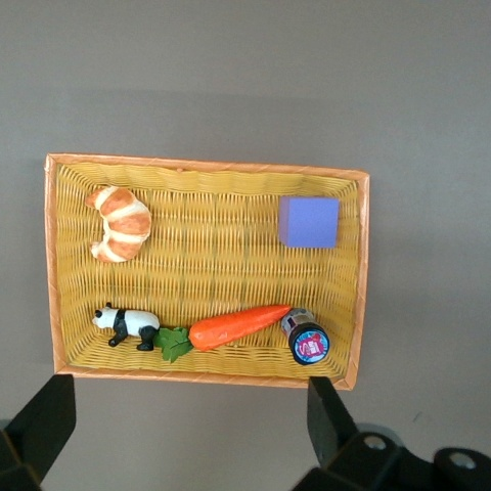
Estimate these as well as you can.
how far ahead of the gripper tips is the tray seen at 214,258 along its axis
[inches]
~15.4 in.

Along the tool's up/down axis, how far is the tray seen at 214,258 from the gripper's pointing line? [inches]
Up by 0.6 in.

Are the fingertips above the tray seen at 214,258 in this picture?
No.

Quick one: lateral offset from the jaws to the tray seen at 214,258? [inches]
Right by 0.3 in.

